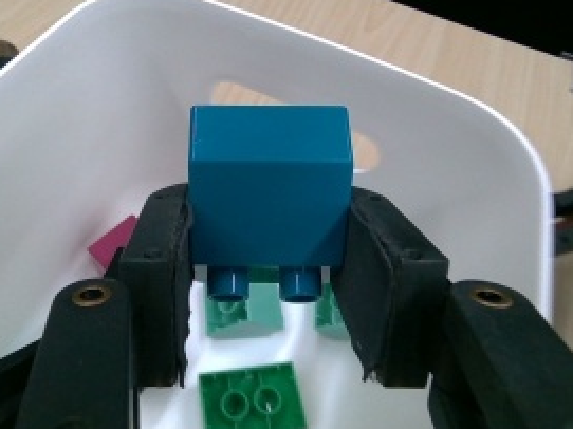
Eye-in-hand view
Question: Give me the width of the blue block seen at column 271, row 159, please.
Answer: 34 mm

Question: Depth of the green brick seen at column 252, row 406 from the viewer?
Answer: 218 mm

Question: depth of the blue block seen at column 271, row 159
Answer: 95 mm

